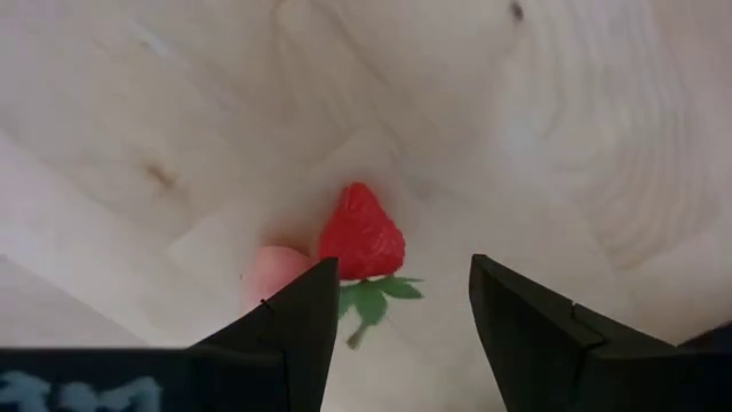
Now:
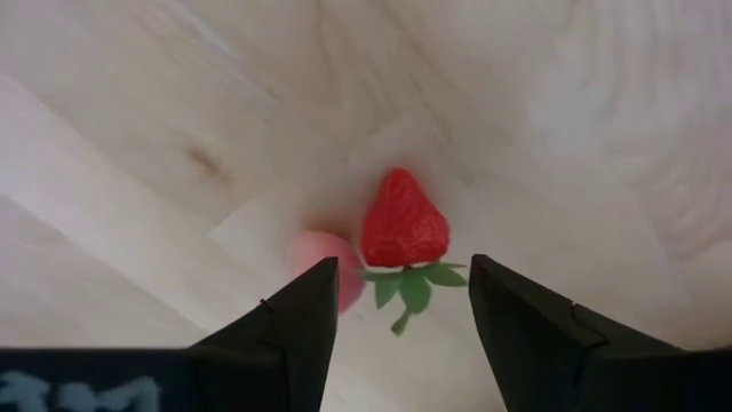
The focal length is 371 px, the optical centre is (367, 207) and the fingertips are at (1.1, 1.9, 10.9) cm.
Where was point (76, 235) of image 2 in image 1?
[16, 255]
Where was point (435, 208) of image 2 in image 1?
[391, 222]
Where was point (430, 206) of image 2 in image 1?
[387, 220]
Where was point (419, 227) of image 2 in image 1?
[376, 240]
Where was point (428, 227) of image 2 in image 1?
[385, 240]
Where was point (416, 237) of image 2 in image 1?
[374, 250]
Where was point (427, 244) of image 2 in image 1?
[384, 257]
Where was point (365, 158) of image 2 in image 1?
[321, 171]
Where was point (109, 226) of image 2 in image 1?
[55, 244]
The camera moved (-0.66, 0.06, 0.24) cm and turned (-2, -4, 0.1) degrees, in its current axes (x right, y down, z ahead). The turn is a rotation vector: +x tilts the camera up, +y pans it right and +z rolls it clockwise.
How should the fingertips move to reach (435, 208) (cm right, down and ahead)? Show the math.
Same point in image 1: (391, 222)
Lens distortion: small
With the camera's turn undone = (391, 222) rotated by (2, 4, -0.1) degrees = (417, 209)
Disparity in x = 417 - 435 = -18 px
Pixels from centre = 417 - 367 = 50 px
Depth = (focal length * move right - pixels from centre * move ahead) / disparity = (371 * (-0.66) - 50 * 0.24) / (-18) = (-244.86 - 12) / (-18) = -256.86 / (-18) = 14.3 cm
Right of the camera = (x - centre x) * depth / focal length = (435 - 367) * 14.3 / 371 = 2.6 cm
Down from the camera = (y - centre y) * depth / focal length = (208 - 207) * 14.3 / 371 = 0.0 cm
From the fingertips = (right, down, depth) - fingertips = (2.6, 0.0, 14.3) - (1.1, 1.9, 10.9) = (1.5, -1.9, 3.4) cm
Between the fingers? no
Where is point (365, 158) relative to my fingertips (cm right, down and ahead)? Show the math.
Same point in image 1: (321, 171)
Lens distortion: small
With the camera's turn undone = (321, 171) rotated by (2, 4, -0.1) degrees = (347, 158)
Disparity in x = 347 - 365 = -18 px
Pixels from centre = 347 - 367 = -20 px
Depth = (focal length * move right - pixels from centre * move ahead) / disparity = (371 * (-0.66) - (-20) * 0.24) / (-18) = (-244.86 - (-4.8)) / (-18) = -240.06 / (-18) = 13.3 cm
Right of the camera = (x - centre x) * depth / focal length = (365 - 367) * 13.3 / 371 = -0.1 cm
Down from the camera = (y - centre y) * depth / focal length = (158 - 207) * 13.3 / 371 = -1.8 cm
From the fingertips = (right, down, depth) - fingertips = (-0.1, -1.8, 13.3) - (1.1, 1.9, 10.9) = (-1.2, -3.7, 2.4) cm
Between the fingers? no
